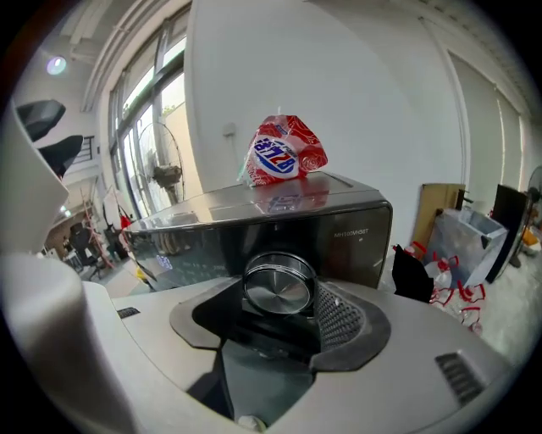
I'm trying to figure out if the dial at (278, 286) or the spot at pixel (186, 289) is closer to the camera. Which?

The spot at pixel (186, 289).

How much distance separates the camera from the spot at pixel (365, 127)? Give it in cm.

Roughly 59.7 centimetres.

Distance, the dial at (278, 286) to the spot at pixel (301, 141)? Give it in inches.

Roughly 13.2 inches.

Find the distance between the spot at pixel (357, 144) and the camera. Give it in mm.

Roughly 650 millimetres.

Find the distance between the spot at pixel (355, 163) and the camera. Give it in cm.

Roughly 69.6 centimetres.

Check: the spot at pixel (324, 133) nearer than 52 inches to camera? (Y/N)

Y.

